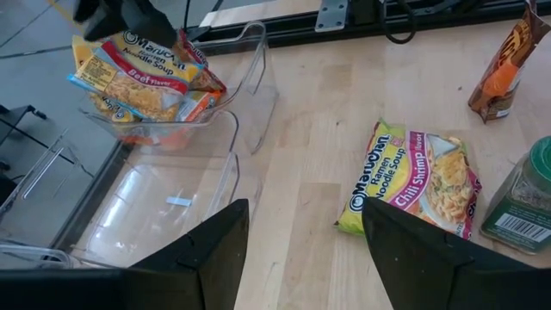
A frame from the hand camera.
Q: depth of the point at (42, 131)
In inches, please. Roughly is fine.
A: around 89 in
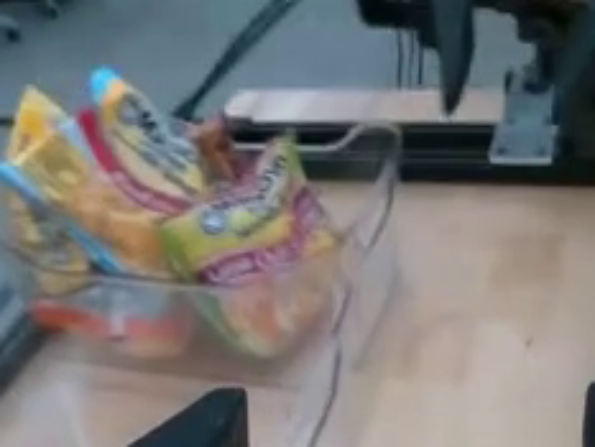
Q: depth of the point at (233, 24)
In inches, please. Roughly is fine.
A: around 148 in
